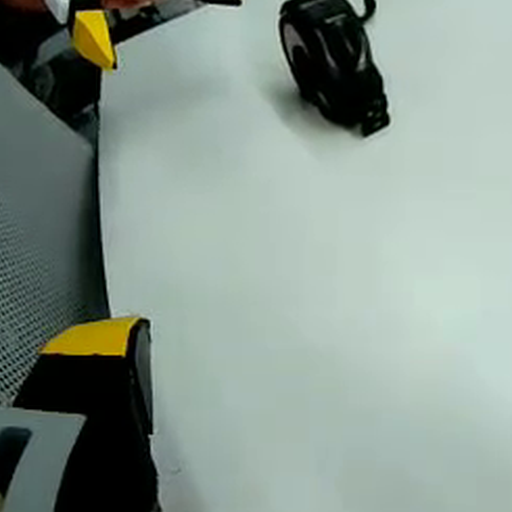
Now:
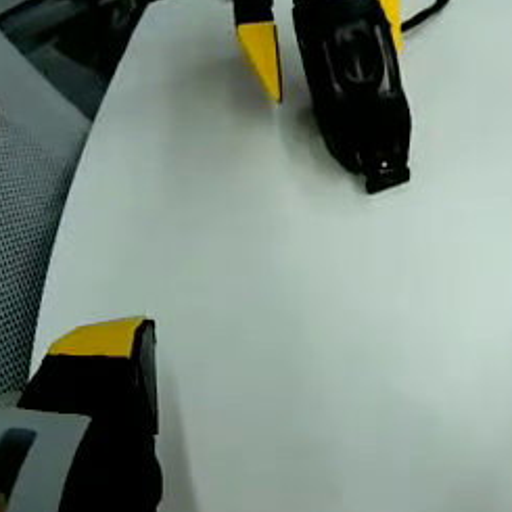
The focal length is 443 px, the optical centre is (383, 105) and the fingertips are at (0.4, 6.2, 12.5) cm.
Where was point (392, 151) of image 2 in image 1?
[374, 103]
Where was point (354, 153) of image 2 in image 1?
[348, 109]
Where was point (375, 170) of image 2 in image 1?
[366, 118]
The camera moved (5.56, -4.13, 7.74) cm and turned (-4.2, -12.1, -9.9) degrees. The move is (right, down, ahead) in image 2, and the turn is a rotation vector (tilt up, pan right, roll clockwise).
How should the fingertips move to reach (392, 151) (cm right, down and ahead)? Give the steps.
Match in image 1: (374, 103)
Lens distortion: small
Corrected for the turn = (374, 103) rotated by (4.2, 12.1, 9.9) degrees = (472, 77)
Shift in x = 472 − 392 = 80 px
Pixels from centre = 472 − 383 = 89 px
Depth = (focal length × move right − pixels from centre × move ahead) ÷ shift = (443 × 5.56 − 89 × 7.74) ÷ 80 = (2463.08 − 688.86) ÷ 80 = 1774.22 ÷ 80 = 22.2 cm
Right of the camera = (x − centre x) × depth ÷ focal length = (392 − 383) × 22.2 ÷ 443 = 0.5 cm
Down from the camera = (y − centre y) × depth ÷ focal length = (151 − 105) × 22.2 ÷ 443 = 2.3 cm
From the fingertips = (right, down, depth) − fingertips = (0.5, 2.3, 22.2) − (0.4, 6.2, 12.5) = (0.1, -3.9, 9.7) cm
Between the fingers? no
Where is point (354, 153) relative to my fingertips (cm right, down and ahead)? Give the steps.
Match in image 1: (348, 109)
Lens distortion: small
Corrected for the turn = (348, 109) rotated by (4.2, 12.1, 9.9) degrees = (444, 78)
Shift in x = 444 − 354 = 90 px
Pixels from centre = 444 − 383 = 61 px
Depth = (focal length × move right − pixels from centre × move ahead) ÷ shift = (443 × 5.56 − 61 × 7.74) ÷ 90 = (2463.08 − 472.14) ÷ 90 = 1990.94 ÷ 90 = 22.1 cm
Right of the camera = (x − centre x) × depth ÷ focal length = (354 − 383) × 22.1 ÷ 443 = -1.4 cm
Down from the camera = (y − centre y) × depth ÷ focal length = (153 − 105) × 22.1 ÷ 443 = 2.4 cm
From the fingertips = (right, down, depth) − fingertips = (-1.4, 2.4, 22.1) − (0.4, 6.2, 12.5) = (-1.8, -3.8, 9.6) cm
Between the fingers? no
